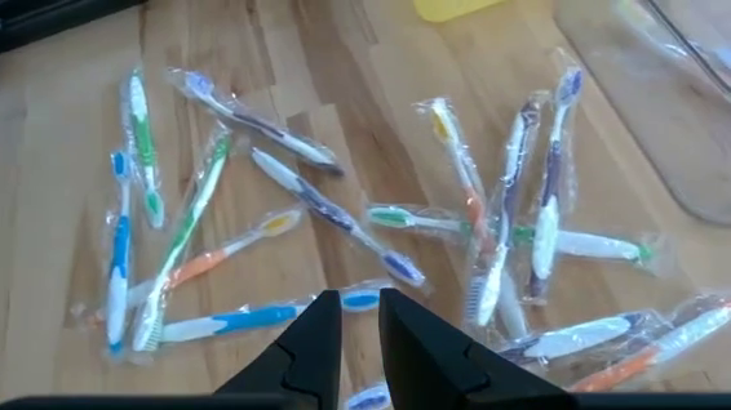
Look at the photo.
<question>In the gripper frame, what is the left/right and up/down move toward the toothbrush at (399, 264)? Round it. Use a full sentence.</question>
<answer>The sideways and vertical offset from the gripper's axis to the toothbrush at (399, 264) is 4 cm to the right and 6 cm down.</answer>
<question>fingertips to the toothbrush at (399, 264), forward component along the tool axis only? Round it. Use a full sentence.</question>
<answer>The gripper's remaining advance to be level with the toothbrush at (399, 264) is 16 cm.</answer>
